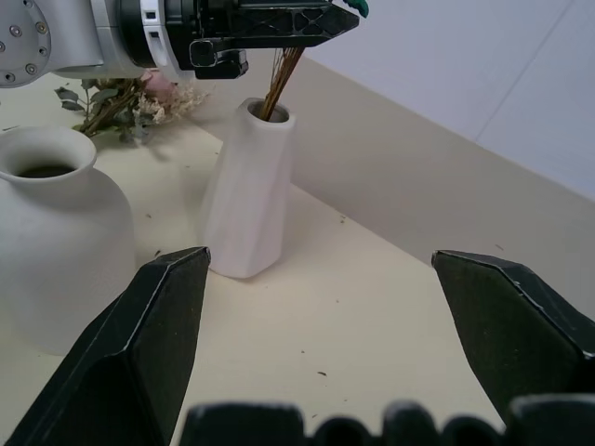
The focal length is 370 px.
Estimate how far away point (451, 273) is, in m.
0.093
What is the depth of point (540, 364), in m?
0.065
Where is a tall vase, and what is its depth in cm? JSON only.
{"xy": [244, 203], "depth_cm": 28.2}
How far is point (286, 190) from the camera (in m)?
0.294
